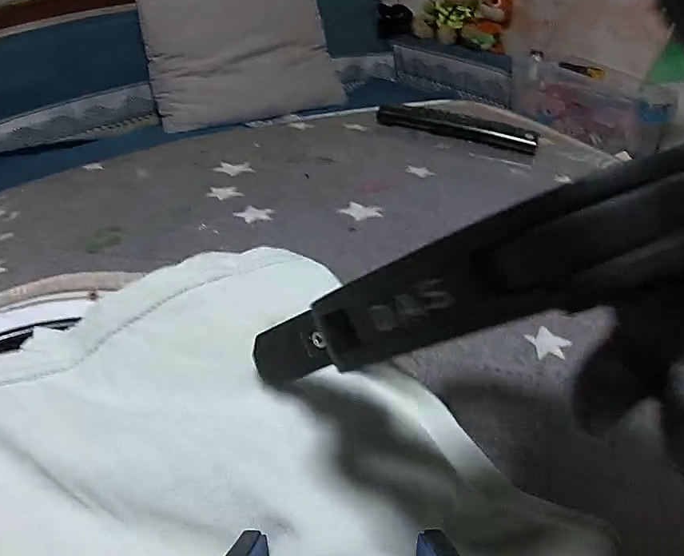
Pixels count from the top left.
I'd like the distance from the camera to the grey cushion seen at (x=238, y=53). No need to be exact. 1.69 metres or so.
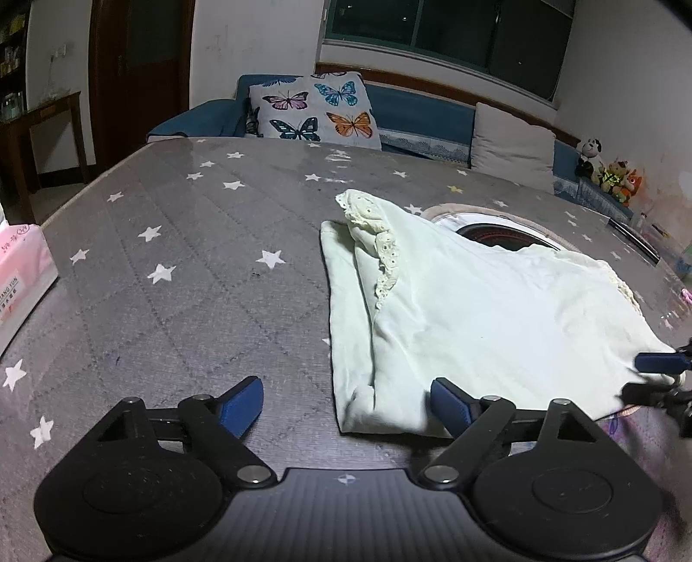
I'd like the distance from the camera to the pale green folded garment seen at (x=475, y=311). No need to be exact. 0.25 metres or so.
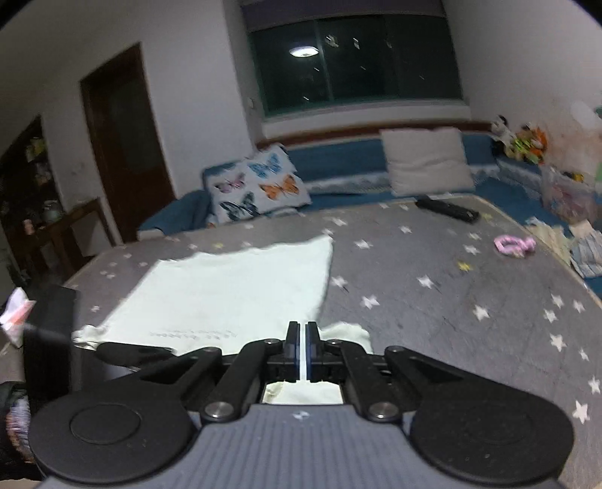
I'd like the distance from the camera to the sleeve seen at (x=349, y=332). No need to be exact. 0.27 metres or so.
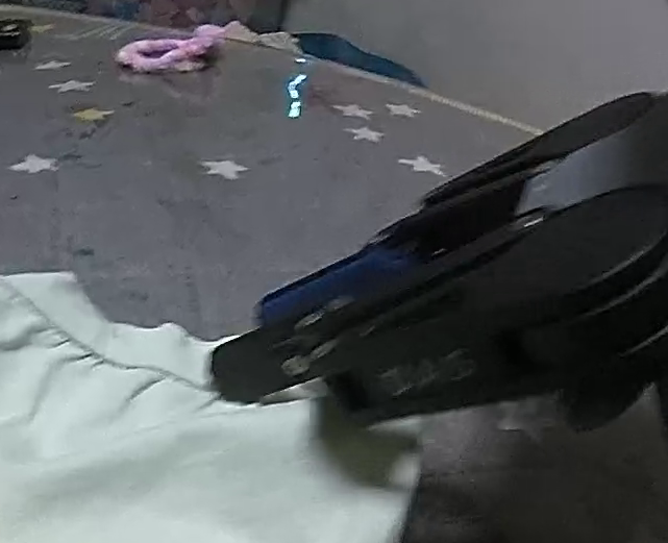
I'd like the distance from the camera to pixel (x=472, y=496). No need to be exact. 0.22 metres or so.
